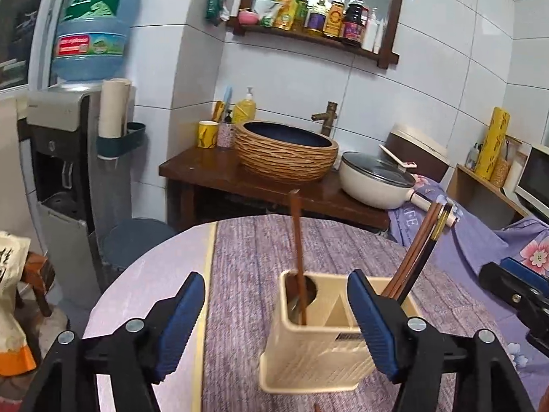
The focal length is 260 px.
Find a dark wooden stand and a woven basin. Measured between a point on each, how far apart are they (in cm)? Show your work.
Dark wooden stand: pixel (215, 169), depth: about 86.6 cm
Woven basin: pixel (281, 151), depth: about 77.4 cm
Difference in the image plane: about 22.7 cm
Depth difference = 86.6 - 77.4 = 9.2 cm
Total distance = sqrt(difference in the image plane^2 + depth difference^2) = sqrt(22.7^2 + 9.2^2) = 24.5 cm
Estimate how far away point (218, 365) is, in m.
0.28
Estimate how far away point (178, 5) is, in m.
0.61
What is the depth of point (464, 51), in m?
0.86
